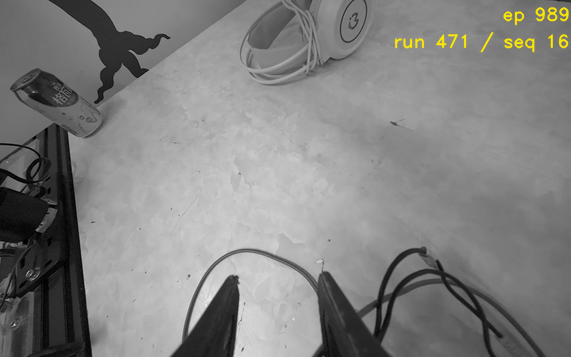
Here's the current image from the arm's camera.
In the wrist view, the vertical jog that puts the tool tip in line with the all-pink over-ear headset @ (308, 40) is 4.4 inches up.
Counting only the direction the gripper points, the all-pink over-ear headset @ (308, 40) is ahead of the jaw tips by 10.4 inches.
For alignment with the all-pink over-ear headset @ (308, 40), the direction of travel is right.
